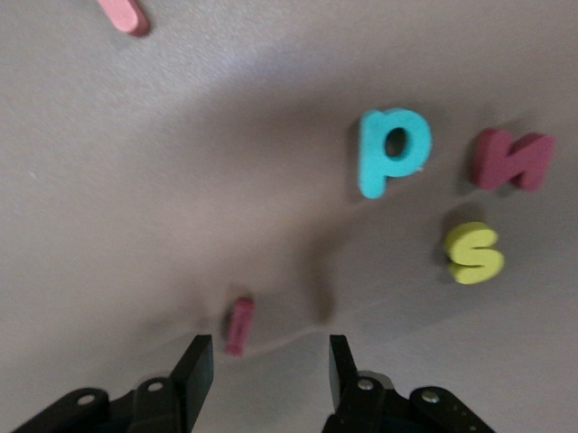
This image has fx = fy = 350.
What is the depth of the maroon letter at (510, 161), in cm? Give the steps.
True span: about 2.8 cm
Edge pixels: (472, 157), (548, 165)
Span in pixels = sqrt((548 - 472)^2 + (165 - 157)^2) = 76 px
Distance from the camera = focal length * true span / span in pixels = 350 * 2.8 / 76 = 12.9 cm
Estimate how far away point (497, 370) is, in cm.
17.3
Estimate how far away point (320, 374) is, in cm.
17.1
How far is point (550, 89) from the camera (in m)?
0.13
